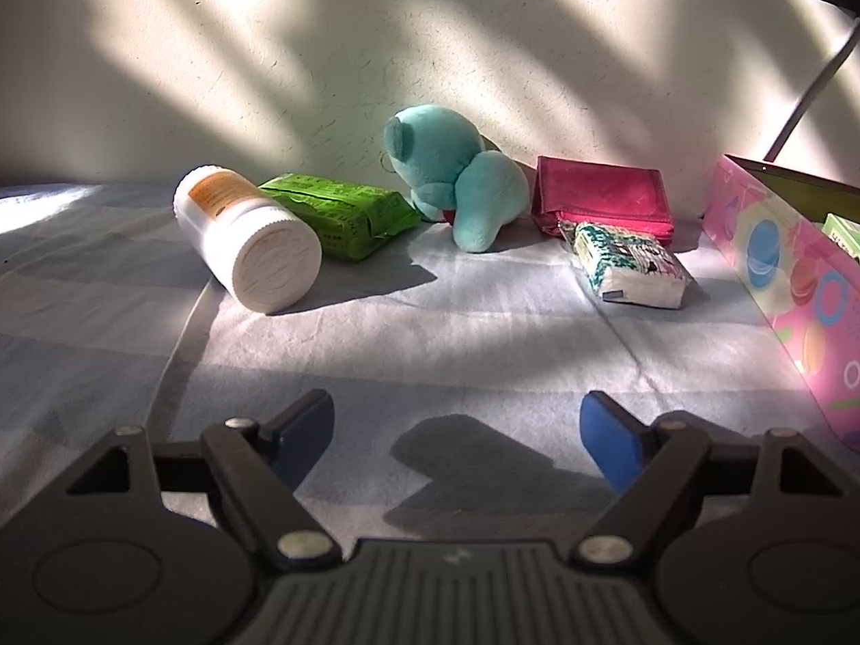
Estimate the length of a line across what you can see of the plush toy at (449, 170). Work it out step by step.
Physical size ≈ 10.3 cm
Edges: (391, 118), (507, 223)
Size in the image = √((507 − 391)² + (223 − 118)²) = 156 px
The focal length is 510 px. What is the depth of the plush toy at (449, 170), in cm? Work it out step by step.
Distance from the camera = focal length × physical size ÷ size in the image = 510 × 10.3 ÷ 156 = 33.7 cm
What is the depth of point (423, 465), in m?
0.172
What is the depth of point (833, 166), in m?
0.424
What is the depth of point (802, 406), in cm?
20.6
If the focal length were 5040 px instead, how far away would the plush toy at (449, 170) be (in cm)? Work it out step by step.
Distance from the camera = focal length × physical size ÷ size in the image = 5040 × 10.3 ÷ 156 = 332.8 cm
